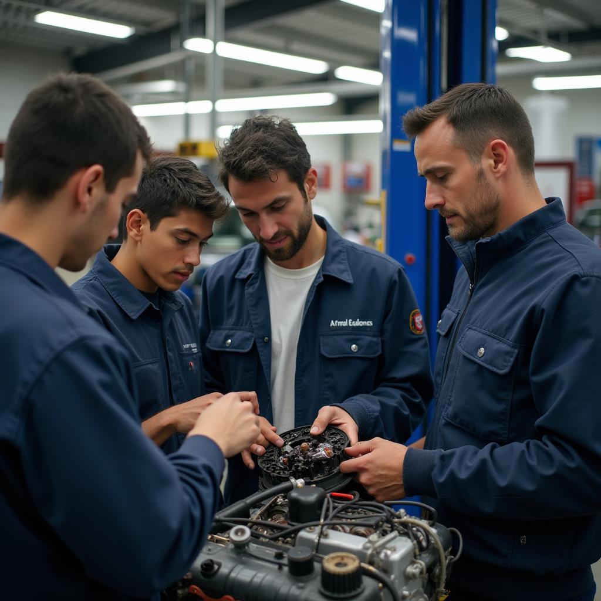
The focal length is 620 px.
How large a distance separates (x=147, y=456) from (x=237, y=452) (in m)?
0.25

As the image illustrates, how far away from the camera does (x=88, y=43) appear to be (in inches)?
391

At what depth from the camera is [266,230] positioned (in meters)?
1.71

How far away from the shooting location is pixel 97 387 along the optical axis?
0.79 m

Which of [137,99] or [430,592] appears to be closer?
[430,592]

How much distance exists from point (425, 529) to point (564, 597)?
0.45 m

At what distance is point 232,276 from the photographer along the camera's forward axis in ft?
6.31

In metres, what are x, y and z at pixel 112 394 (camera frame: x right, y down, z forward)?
(-0.25, 0.13, 0.83)

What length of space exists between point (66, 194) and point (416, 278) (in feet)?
5.64

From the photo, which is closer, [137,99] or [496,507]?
[496,507]

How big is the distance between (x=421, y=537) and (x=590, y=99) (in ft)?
42.1

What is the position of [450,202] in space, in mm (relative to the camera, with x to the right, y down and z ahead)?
(345, -225, 1424)

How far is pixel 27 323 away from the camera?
0.78m

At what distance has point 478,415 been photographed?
133 centimetres

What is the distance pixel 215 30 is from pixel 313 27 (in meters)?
4.53

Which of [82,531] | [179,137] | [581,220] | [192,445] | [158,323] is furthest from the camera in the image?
[179,137]

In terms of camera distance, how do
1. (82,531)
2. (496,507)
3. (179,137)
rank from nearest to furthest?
(82,531) < (496,507) < (179,137)

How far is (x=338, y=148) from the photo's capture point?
51.2ft

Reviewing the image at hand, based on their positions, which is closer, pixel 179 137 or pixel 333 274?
pixel 333 274

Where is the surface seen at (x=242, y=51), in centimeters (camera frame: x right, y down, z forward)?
(-76, -328, 816)

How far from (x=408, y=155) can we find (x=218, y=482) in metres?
1.74

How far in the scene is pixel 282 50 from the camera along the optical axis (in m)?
10.2

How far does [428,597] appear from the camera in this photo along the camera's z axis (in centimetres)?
109
